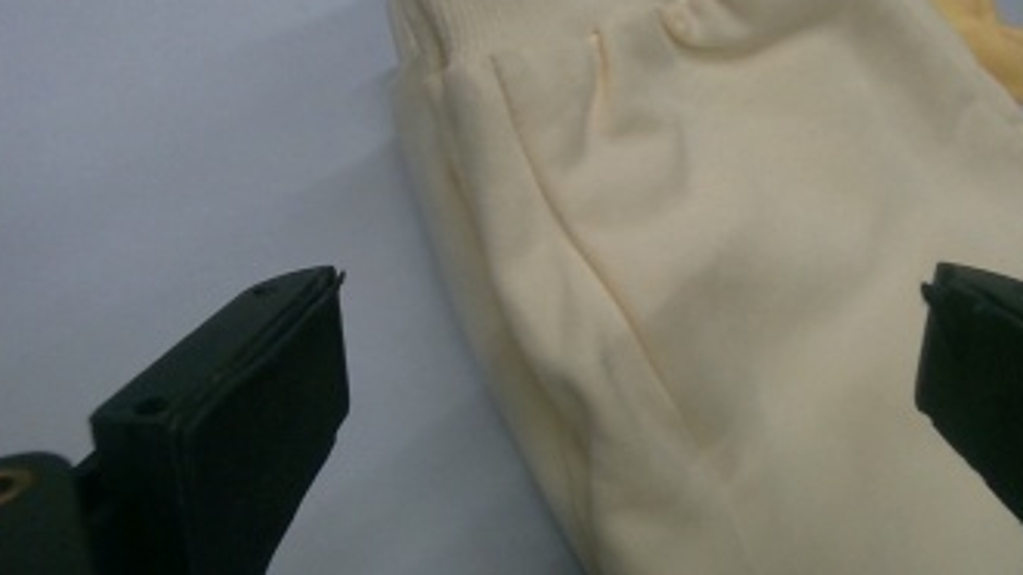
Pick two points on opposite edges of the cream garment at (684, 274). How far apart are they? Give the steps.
True span ≈ 14.6 cm
Opposite edges: (520, 443), (937, 17)
Span in the image = √((937 − 520)² + (443 − 17)²) = 596 px
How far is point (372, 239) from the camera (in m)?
0.171
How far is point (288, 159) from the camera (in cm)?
17.9
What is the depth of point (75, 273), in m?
0.157
